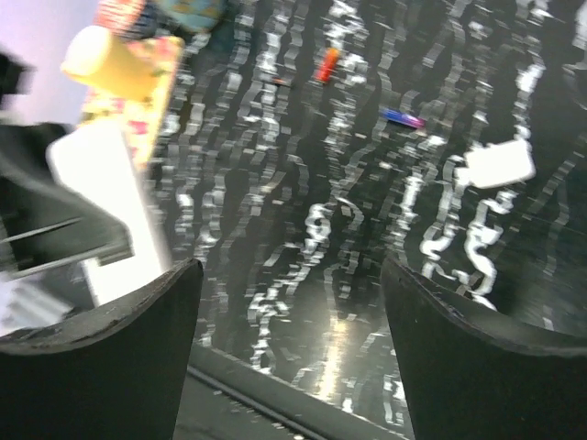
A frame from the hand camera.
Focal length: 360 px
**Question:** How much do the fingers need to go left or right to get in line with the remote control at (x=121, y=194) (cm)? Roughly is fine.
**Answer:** left 10

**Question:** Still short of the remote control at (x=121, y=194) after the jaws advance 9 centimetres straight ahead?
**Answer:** No

